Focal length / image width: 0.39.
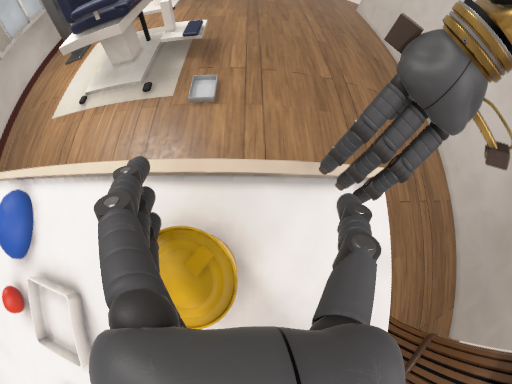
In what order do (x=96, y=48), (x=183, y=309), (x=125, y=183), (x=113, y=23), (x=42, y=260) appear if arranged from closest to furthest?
(x=125, y=183) < (x=183, y=309) < (x=42, y=260) < (x=113, y=23) < (x=96, y=48)

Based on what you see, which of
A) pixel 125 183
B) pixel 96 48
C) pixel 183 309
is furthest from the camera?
pixel 96 48

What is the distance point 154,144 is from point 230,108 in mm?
612

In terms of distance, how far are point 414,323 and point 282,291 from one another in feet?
6.127

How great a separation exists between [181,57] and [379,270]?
209.2 centimetres

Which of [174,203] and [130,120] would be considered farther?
[130,120]

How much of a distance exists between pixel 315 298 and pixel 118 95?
6.518ft

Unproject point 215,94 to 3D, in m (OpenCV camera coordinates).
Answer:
(-0.314, -0.756, 1.389)

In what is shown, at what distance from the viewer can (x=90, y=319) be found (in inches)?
7.18

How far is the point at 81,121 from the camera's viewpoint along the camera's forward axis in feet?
4.055

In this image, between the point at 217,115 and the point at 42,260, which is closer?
the point at 42,260

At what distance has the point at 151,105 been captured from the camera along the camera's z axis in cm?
132.8

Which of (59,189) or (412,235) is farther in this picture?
(412,235)

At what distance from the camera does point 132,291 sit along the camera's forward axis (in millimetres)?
37

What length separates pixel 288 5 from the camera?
6.823 ft

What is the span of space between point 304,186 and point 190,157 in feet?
3.645

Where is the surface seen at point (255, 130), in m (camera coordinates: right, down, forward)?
(-0.004, -0.430, 1.342)

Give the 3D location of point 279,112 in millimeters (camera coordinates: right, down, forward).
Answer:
(177, -600, 1408)

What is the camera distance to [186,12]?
5.934ft

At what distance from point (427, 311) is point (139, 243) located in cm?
218.7

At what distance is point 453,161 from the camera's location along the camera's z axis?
1368 mm

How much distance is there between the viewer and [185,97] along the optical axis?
1372 millimetres

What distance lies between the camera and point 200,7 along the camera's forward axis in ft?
6.133
